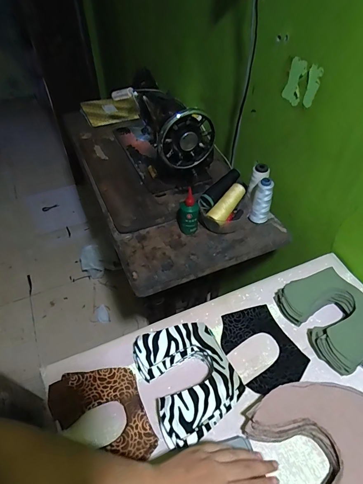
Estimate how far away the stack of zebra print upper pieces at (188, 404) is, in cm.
50.4
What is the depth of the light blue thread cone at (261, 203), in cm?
74.1
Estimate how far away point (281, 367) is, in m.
0.554
